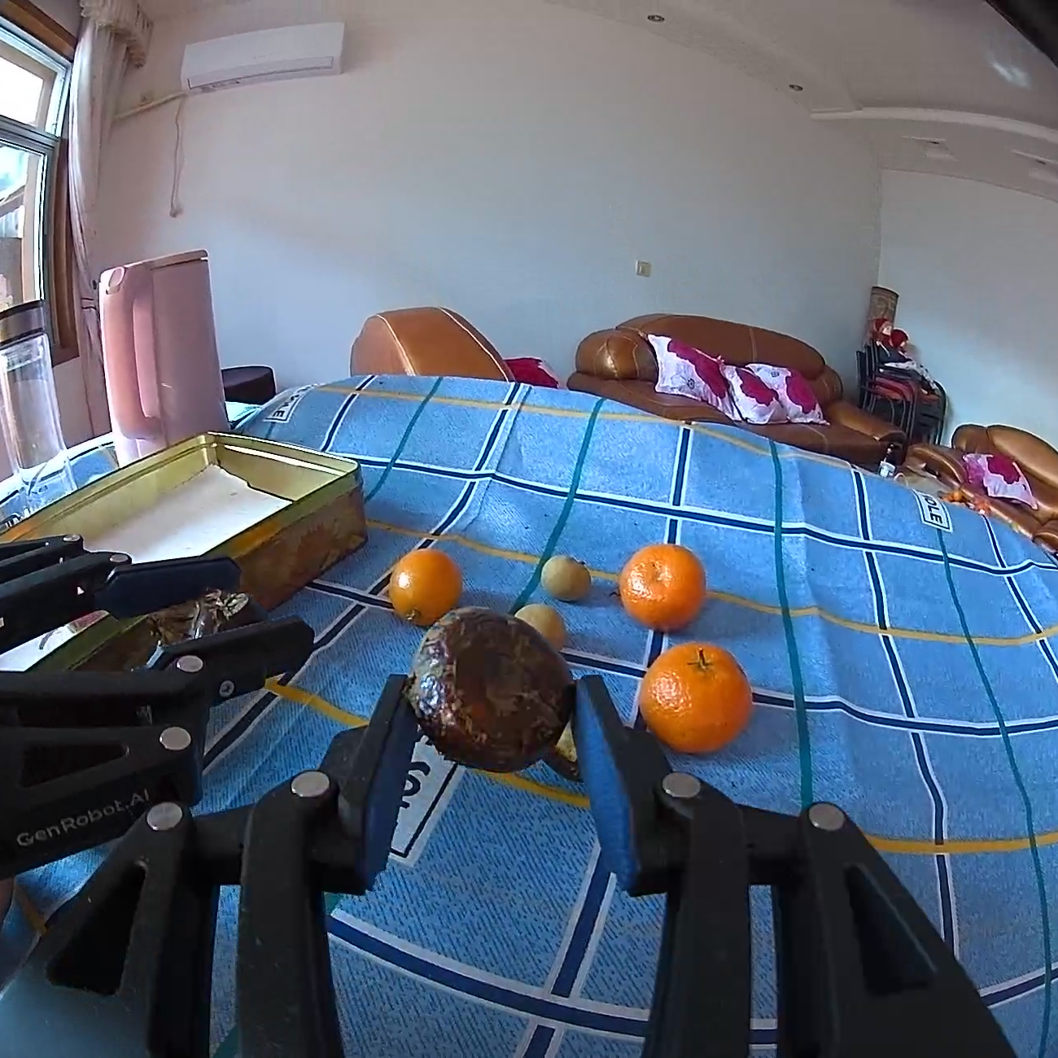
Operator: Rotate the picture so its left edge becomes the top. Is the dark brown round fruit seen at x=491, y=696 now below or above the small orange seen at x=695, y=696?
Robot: above
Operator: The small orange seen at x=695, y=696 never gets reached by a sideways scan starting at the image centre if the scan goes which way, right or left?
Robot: left
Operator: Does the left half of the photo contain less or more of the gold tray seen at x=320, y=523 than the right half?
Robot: more
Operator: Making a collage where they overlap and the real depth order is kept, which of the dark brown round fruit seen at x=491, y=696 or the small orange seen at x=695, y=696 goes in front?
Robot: the dark brown round fruit
